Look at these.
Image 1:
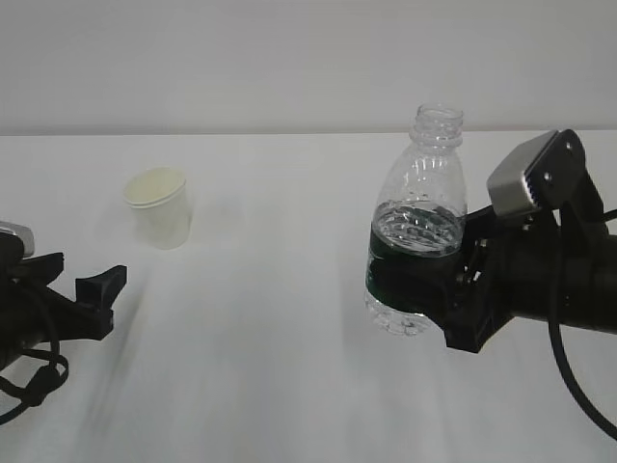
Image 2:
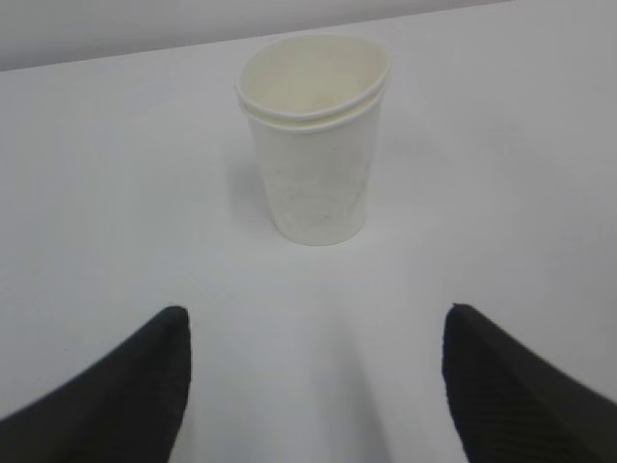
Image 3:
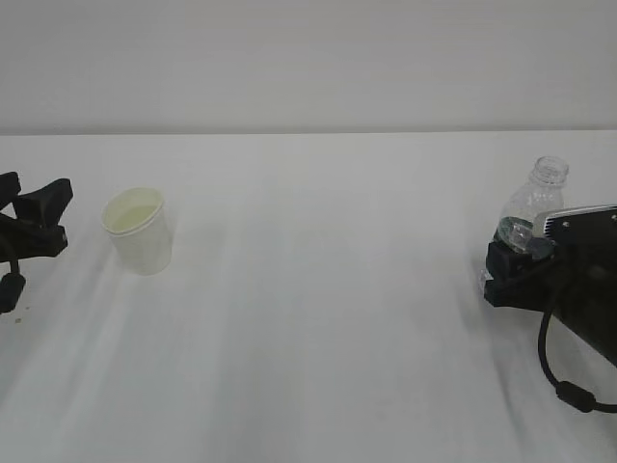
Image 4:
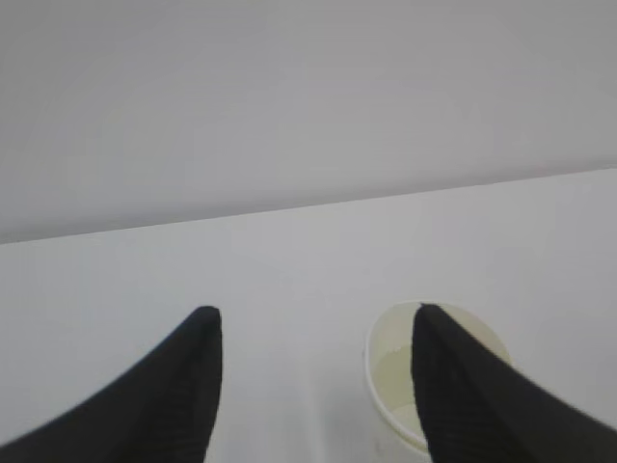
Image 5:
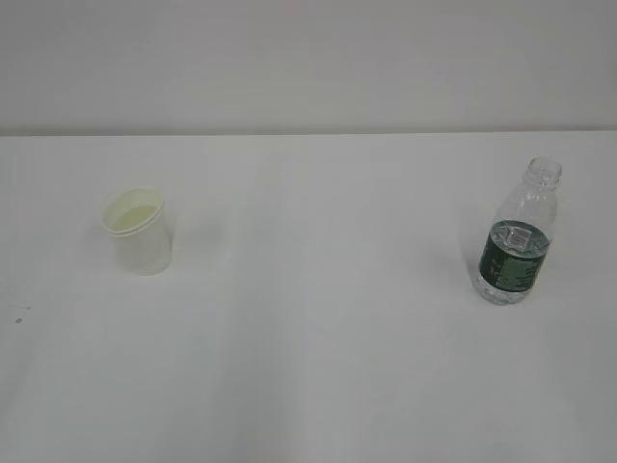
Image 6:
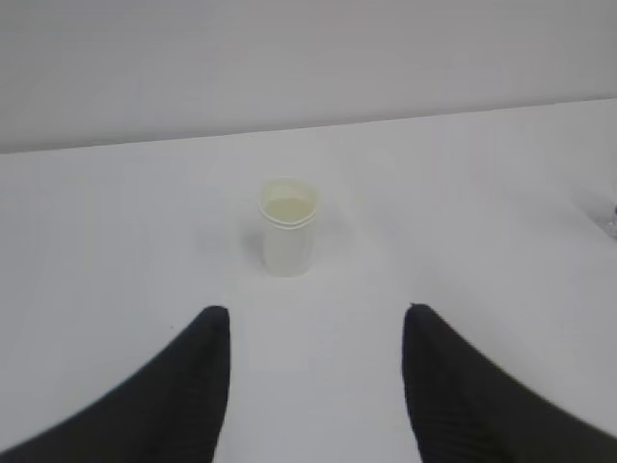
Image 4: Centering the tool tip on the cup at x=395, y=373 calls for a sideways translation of 4.0 cm to the right.
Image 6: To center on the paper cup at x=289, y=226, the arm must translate left.
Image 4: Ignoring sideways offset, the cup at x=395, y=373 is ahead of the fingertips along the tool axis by 9.2 cm.
